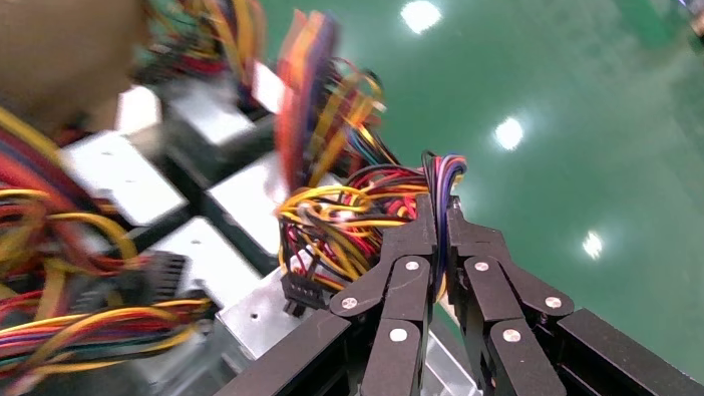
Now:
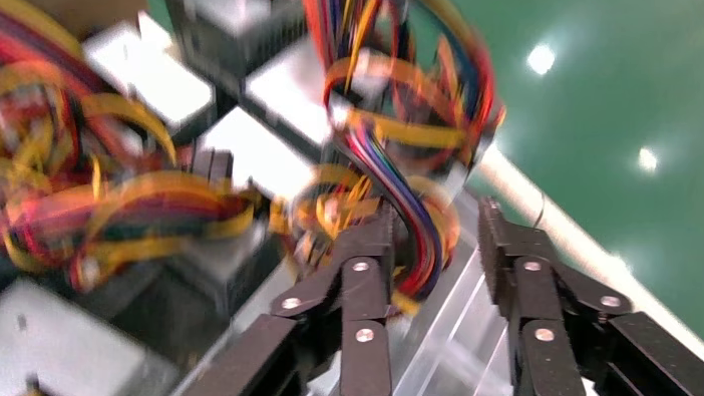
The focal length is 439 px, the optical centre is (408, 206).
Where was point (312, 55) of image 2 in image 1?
[278, 173]
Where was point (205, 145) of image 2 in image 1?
[164, 249]
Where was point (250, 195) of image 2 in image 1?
[199, 301]
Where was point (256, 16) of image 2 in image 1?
[234, 132]
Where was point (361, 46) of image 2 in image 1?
[323, 175]
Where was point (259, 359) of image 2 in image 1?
on the gripper
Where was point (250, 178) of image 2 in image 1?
[200, 285]
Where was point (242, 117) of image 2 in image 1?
[201, 227]
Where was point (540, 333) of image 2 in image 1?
on the gripper
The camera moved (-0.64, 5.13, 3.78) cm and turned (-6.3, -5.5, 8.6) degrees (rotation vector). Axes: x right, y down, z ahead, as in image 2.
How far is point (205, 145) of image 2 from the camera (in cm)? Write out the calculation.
Same point in image 1: (164, 249)
Lens distortion: small
Corrected for the turn = (164, 249) rotated by (6.3, 5.5, -8.6) degrees = (223, 231)
Parallax in y = 231 − 145 = 86 px
Pixels from centre = 231 − 206 = 25 px
Depth = (focal length × move down − pixels from centre × move ahead) ÷ parallax = (439 × 5.13 − 25 × 3.78) ÷ 86 = (2252.07 − 94.5) ÷ 86 = 2157.57 ÷ 86 = 25.1 cm
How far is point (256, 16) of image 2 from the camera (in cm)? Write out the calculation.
Same point in image 1: (234, 132)
Lens distortion: small
Corrected for the turn = (234, 132) rotated by (6.3, 5.5, -8.6) degrees = (265, 109)
Parallax in y = 109 − 16 = 93 px
Pixels from centre = 109 − 206 = -97 px
Depth = (focal length × move down − pixels from centre × move ahead) ÷ parallax = (439 × 5.13 − (-97) × 3.78) ÷ 93 = (2252.07 − (-366.66)) ÷ 93 = 2618.73 ÷ 93 = 28.2 cm
